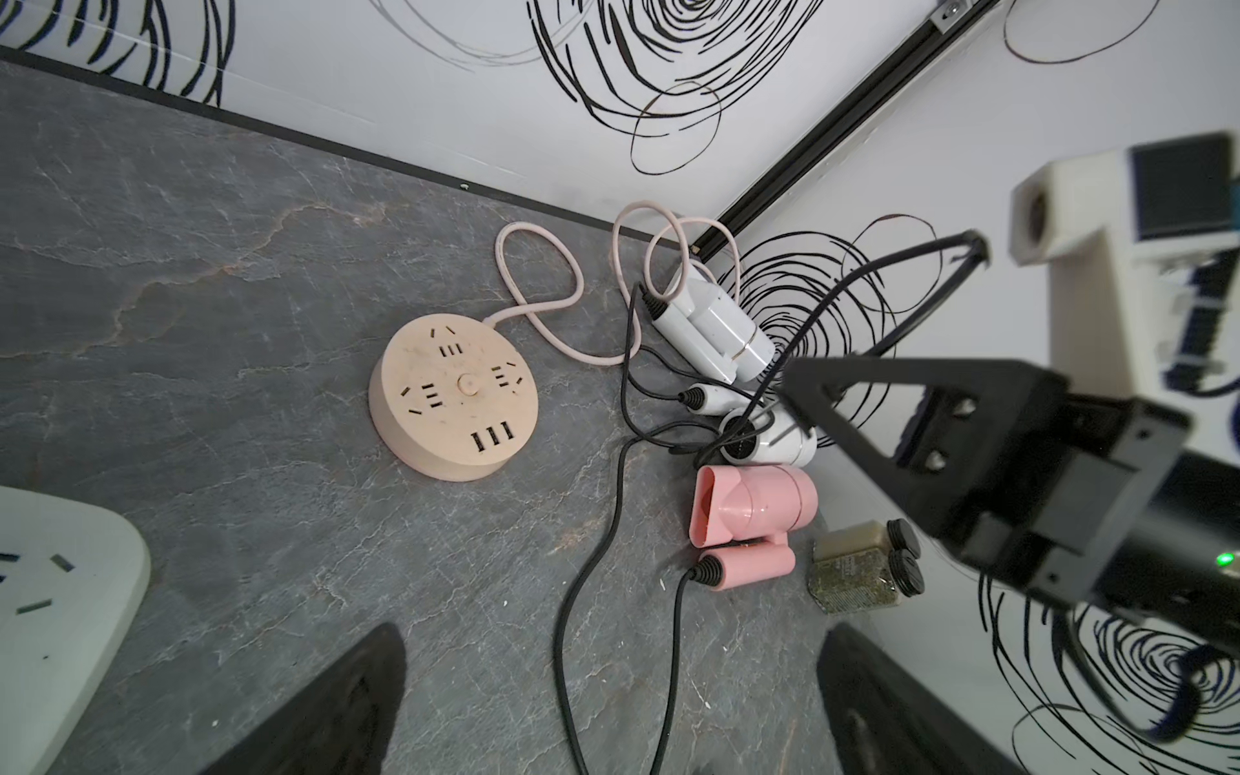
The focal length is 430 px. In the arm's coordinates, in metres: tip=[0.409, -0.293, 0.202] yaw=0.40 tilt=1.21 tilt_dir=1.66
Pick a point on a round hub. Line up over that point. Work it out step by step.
Round hub: at (453, 396)
Going straight down, the gripper lands at: (373, 693)
Offset right in the image ≈ -0.007 m, after correcting for the viewing angle (in raw pixels, the point is right of the landing spot)
Offset up in the image ≈ 0.151 m
Image right, in the arm's axes = (cos(yaw), sin(yaw)) = (cos(0.40), sin(0.40)) = (0.921, 0.389)
Image up, in the arm's axes = (-sin(yaw), cos(yaw)) = (-0.389, 0.921)
Move = offset right × image right + offset up × image up = -0.007 × (0.921, 0.389) + 0.151 × (-0.389, 0.921) = (-0.065, 0.136) m
Target = tip + move = (0.409, -0.293) + (-0.065, 0.136) = (0.344, -0.157) m
Length of the move = √((-0.065)² + 0.136²) = 0.151 m
Lined up before the move (within 0.02 m)? 0.151 ≥ 0.02, so no
